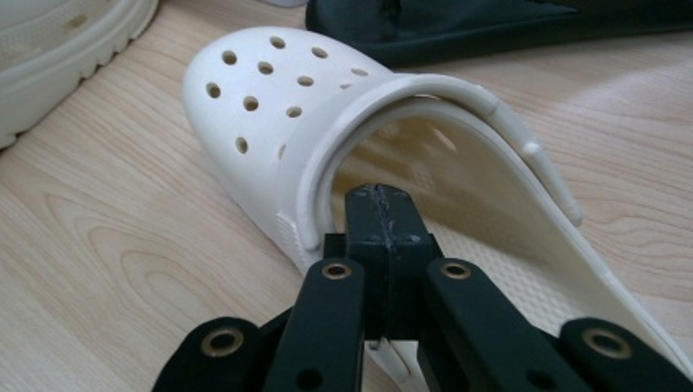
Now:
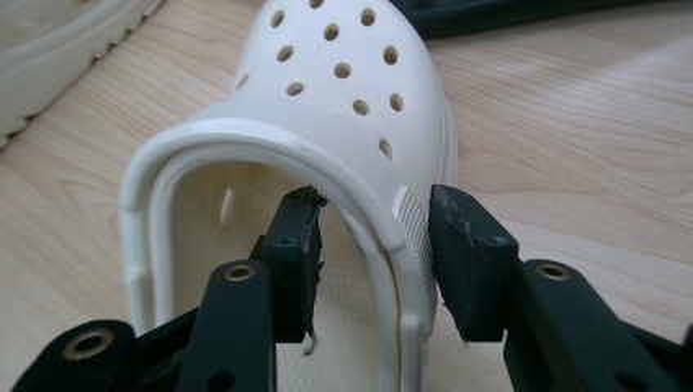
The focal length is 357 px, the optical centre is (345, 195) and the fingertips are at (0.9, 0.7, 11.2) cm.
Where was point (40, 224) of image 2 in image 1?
[23, 236]
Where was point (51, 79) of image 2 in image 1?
[40, 98]
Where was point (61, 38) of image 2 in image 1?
[50, 60]
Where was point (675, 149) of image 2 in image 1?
[609, 179]
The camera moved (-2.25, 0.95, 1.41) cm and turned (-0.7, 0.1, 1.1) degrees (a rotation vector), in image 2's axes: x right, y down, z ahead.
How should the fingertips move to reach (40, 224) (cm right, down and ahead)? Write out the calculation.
In image 1: (23, 236)
Lens distortion: small
With the camera's turn undone = (23, 236) rotated by (0.7, -0.1, -1.1) degrees = (23, 238)
Parallax in x = 23 − 40 = -17 px
Pixels from centre = 23 − 345 = -322 px
Depth = (focal length × move right − pixels from centre × move ahead) ÷ parallax = (357 × (-2.25) − (-322) × 1.41) ÷ (-17) = (-803.25 − (-454.02)) ÷ (-17) = -349.23 ÷ (-17) = 20.5 cm
Right of the camera ≈ -17.8 cm
Down from the camera ≈ 1.7 cm
From the fingertips = (right, down, depth) − fingertips = (-17.8, 1.7, 20.5) − (0.9, 0.7, 11.2) = (-18.7, 1.0, 9.3) cm
Between the fingers? no
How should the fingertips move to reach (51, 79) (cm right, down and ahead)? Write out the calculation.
In image 1: (40, 98)
Lens distortion: small
With the camera's turn undone = (40, 98) rotated by (0.7, -0.1, -1.1) degrees = (36, 99)
Parallax in y = 99 − 79 = 20 px
Pixels from centre = 99 − 195 = -96 px
Depth = (focal length × move down − pixels from centre × move ahead) ÷ parallax = (357 × 0.95 − (-96) × 1.41) ÷ 20 = (339.15 − (-135.36)) ÷ 20 = 474.51 ÷ 20 = 23.7 cm
Right of the camera ≈ -19.8 cm
Down from the camera ≈ -7.8 cm
From the fingertips = (right, down, depth) − fingertips = (-19.8, -7.8, 23.7) − (0.9, 0.7, 11.2) = (-20.7, -8.5, 12.5) cm
Between the fingers? no
